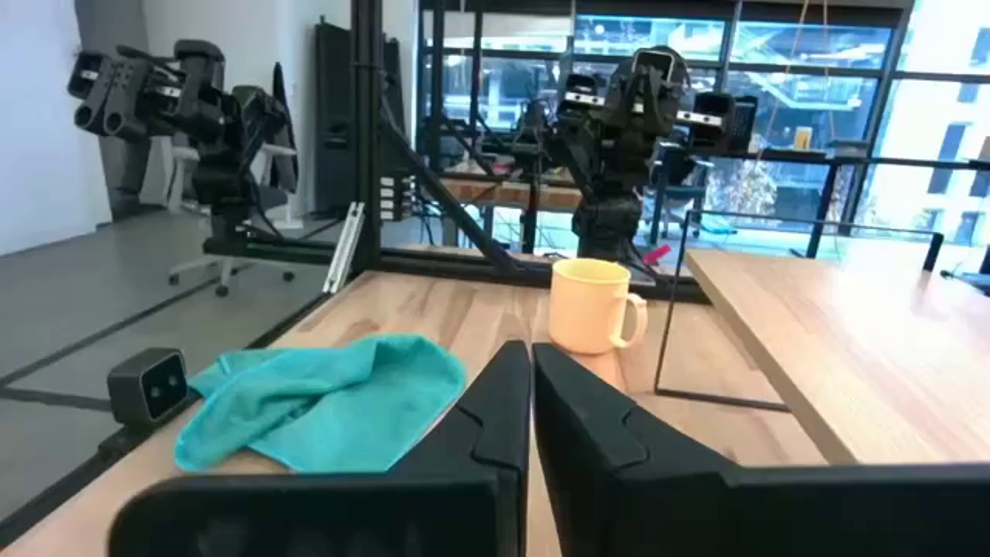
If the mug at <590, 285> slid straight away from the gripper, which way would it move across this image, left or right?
right
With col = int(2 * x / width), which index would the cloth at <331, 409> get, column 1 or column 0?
column 0
